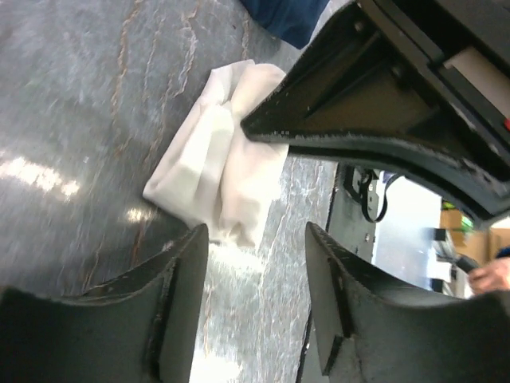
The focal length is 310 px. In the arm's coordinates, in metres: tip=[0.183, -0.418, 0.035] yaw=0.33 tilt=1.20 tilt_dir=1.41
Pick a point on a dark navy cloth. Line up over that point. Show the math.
Dark navy cloth: pixel (291, 20)
Spot straight below the gripper: (245, 231)
Offset right in the image ≈ 0.043 m
Offset up in the image ≈ 0.130 m
Image right, in the arm's axes = (cos(yaw), sin(yaw)) = (cos(0.33), sin(0.33)) = (0.946, 0.324)
Image up, in the arm's axes = (-sin(yaw), cos(yaw)) = (-0.324, 0.946)
Move = offset right * image right + offset up * image up = 0.043 * (0.946, 0.324) + 0.130 * (-0.324, 0.946) = (-0.001, 0.137) m
Goal = tip + move = (0.183, -0.418) + (-0.001, 0.137) = (0.182, -0.281) m
Distance to move = sqrt((-0.001)^2 + 0.137^2) = 0.137 m
Lined up before moving (within 0.02 m)? 0.137 >= 0.02, so no
